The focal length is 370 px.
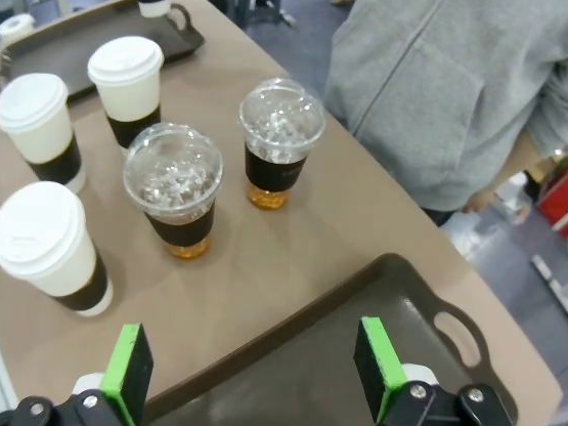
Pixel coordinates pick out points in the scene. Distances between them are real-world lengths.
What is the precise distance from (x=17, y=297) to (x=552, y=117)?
29.85 inches

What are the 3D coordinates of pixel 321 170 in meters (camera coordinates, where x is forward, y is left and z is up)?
(0.533, -0.055, 0.062)

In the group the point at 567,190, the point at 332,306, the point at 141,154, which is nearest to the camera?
the point at 141,154

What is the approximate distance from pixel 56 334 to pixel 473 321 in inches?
19.56

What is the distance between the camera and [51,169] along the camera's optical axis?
0.39 meters

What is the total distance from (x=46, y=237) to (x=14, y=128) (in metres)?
0.16

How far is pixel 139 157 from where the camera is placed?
29.7 centimetres

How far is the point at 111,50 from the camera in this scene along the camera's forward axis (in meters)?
0.37

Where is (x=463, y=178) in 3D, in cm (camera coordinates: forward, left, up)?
(54.0, -28.4, 5.5)

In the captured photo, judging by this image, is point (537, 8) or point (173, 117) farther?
point (173, 117)

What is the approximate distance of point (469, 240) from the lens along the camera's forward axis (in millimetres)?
1669

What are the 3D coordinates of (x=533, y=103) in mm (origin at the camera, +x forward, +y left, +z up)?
(437, -363, 160)

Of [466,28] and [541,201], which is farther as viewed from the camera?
[541,201]

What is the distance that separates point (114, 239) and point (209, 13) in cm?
56.3

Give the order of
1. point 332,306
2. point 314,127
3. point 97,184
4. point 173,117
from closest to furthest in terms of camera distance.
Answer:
point 314,127 < point 332,306 < point 97,184 < point 173,117

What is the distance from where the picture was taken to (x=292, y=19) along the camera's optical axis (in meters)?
2.30

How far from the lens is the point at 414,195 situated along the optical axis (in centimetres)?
61.7

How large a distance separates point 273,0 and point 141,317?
7.904 feet

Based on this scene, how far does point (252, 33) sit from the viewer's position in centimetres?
221.1

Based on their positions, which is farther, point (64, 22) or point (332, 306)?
point (64, 22)

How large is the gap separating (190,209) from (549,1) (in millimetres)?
457

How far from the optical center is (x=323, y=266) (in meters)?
0.45

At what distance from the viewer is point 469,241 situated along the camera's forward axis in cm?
166.5
